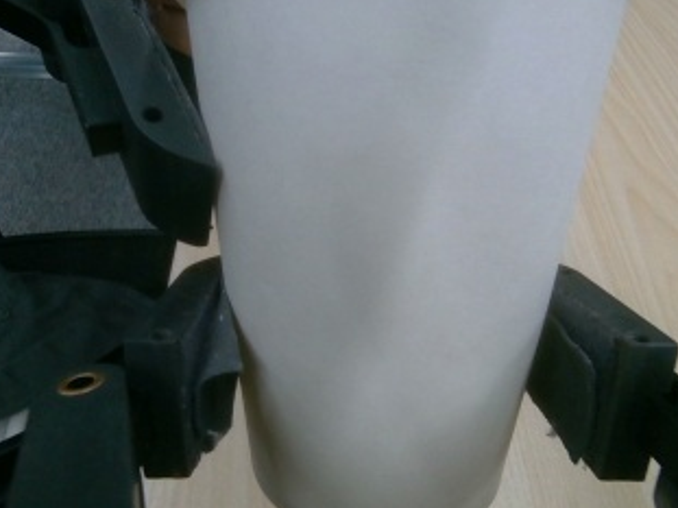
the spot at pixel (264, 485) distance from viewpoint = 3.7 in.
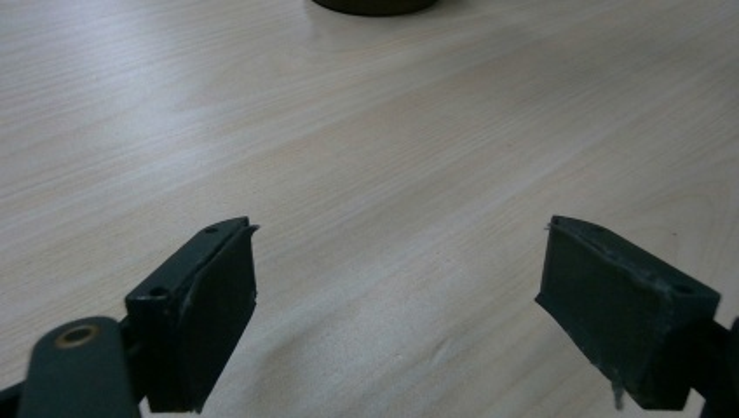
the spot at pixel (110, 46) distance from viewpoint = 8.8 in.
